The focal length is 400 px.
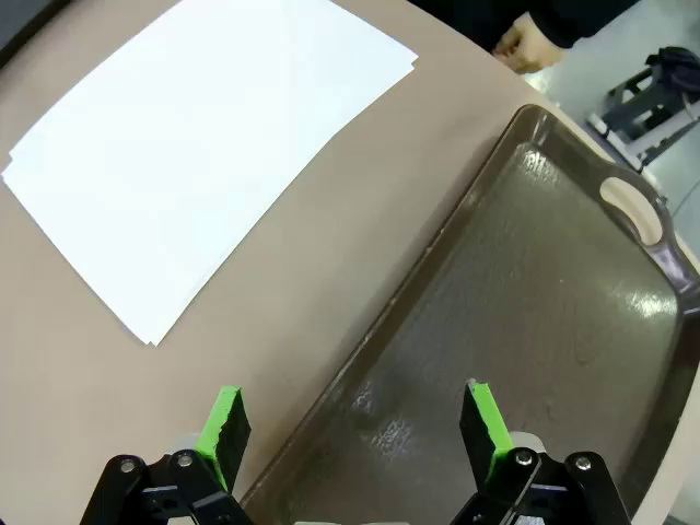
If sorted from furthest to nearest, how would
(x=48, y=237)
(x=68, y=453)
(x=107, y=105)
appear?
1. (x=107, y=105)
2. (x=48, y=237)
3. (x=68, y=453)

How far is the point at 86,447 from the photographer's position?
0.210 meters

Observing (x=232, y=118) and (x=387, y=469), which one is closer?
(x=387, y=469)

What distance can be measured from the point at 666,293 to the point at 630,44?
2.539m

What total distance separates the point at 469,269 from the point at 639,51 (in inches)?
106.42

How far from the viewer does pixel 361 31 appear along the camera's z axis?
29.9cm

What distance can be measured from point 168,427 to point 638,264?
39.9 centimetres

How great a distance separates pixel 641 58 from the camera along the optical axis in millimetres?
1725

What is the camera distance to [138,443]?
217mm

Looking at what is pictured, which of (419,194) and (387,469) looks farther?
(419,194)

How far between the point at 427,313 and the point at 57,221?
276mm

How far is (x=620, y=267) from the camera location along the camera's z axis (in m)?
0.288

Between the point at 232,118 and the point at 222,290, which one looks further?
the point at 232,118

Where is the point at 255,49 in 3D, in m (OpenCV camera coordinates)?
(-0.079, -0.185, 0.281)

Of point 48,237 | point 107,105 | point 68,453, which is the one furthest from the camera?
point 107,105

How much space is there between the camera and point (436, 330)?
0.830 feet

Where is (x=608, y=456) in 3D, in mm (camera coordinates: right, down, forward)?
(214, 151, 255)

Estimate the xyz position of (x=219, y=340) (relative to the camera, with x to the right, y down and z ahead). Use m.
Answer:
(-0.084, 0.042, 0.238)

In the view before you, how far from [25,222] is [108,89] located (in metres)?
0.128

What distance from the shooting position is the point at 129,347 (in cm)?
22.8

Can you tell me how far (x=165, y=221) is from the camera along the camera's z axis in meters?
0.246

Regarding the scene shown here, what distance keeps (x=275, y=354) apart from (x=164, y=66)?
24.7 cm

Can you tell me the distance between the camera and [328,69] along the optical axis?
11.25 inches
